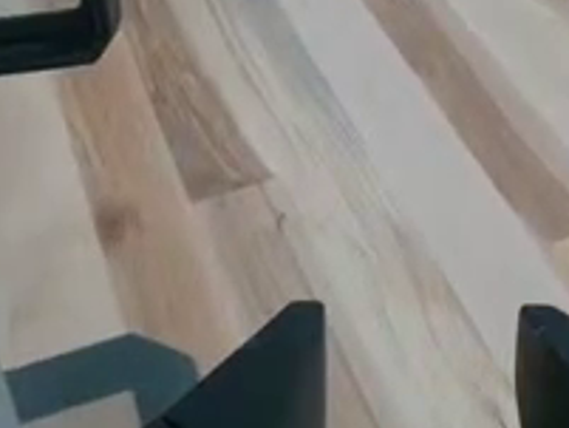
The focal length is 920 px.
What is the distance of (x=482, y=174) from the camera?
1.374 ft

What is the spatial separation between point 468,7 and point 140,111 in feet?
0.624

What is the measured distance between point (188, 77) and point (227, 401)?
0.412m

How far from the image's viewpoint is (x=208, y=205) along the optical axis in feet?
1.373

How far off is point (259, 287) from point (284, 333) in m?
0.289

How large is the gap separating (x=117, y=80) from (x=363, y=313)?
0.194 meters

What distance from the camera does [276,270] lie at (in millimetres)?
391

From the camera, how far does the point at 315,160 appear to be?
43.2 centimetres

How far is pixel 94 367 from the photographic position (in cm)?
36.5

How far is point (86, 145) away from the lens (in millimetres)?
450

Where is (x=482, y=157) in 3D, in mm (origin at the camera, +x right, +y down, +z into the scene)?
(93, -27, 426)

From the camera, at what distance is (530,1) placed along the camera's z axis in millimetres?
503

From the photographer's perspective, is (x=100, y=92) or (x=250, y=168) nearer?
(x=250, y=168)

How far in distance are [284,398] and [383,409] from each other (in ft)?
0.892

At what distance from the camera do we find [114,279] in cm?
39.4

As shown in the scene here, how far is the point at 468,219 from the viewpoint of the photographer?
0.401m

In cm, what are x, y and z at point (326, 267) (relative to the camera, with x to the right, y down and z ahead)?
(1.8, 2.3, 39.0)

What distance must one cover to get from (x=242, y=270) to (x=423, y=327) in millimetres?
81

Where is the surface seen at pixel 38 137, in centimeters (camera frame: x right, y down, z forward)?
(-12.0, -3.8, 45.5)
